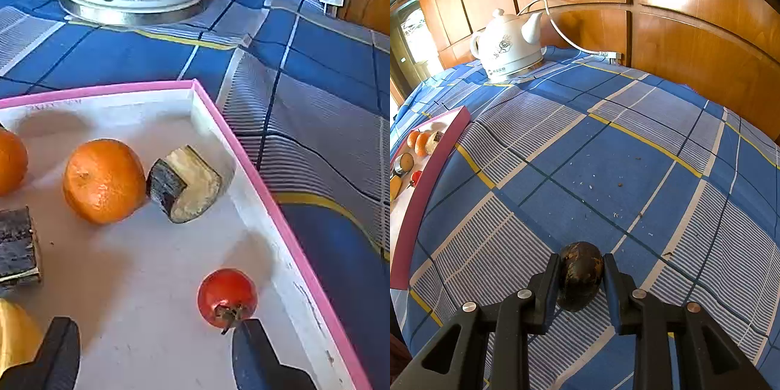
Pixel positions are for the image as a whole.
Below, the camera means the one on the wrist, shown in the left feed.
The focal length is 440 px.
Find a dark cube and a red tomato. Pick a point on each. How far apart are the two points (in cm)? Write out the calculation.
Dark cube: at (6, 248), depth: about 17.4 cm
Red tomato: at (227, 298), depth: about 17.8 cm
Gap in the image plane: about 9.4 cm
Depth gap = 17.8 - 17.4 = 0.4 cm
Straight-line distance = sqrt(gap in the image plane^2 + depth gap^2) = sqrt(9.4^2 + 0.4^2) = 9.4 cm
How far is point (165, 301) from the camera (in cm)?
20.0
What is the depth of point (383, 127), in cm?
32.3
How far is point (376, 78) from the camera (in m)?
0.38
